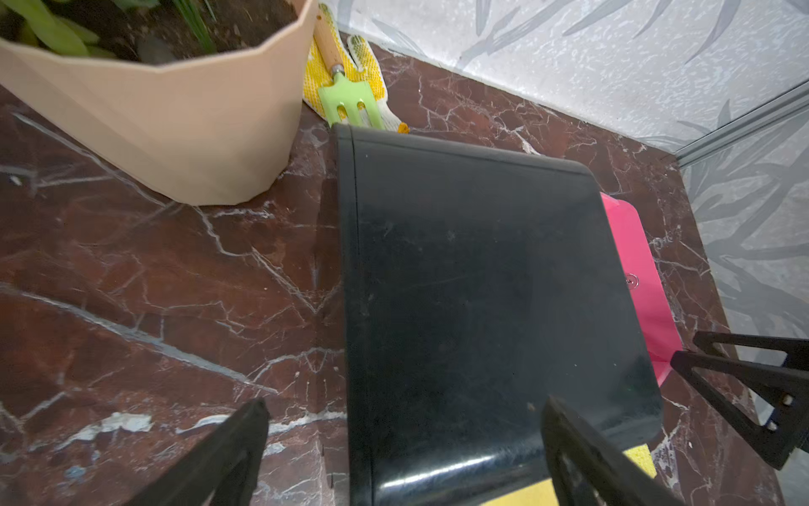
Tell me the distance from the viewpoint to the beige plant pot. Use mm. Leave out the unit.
173
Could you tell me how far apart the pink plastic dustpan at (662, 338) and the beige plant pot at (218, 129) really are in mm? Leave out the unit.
430
